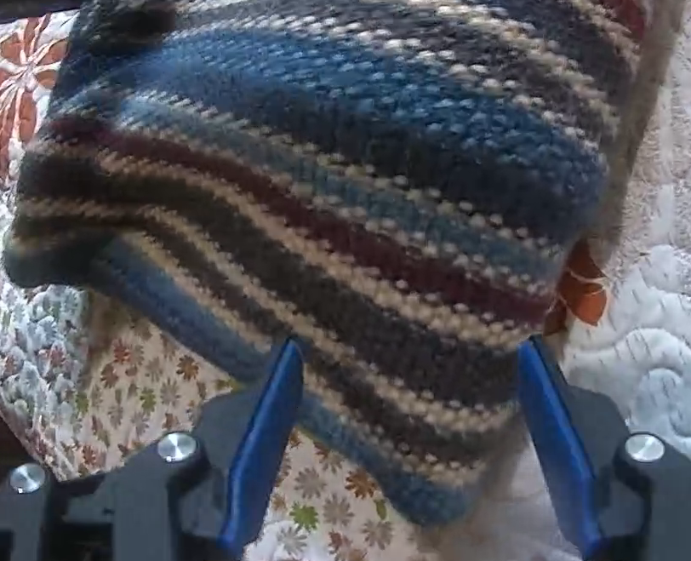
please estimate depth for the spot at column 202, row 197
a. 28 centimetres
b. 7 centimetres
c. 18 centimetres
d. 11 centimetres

c

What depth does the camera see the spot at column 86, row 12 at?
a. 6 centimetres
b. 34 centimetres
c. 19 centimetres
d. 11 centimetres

c

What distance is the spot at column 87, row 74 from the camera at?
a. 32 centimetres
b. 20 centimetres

b

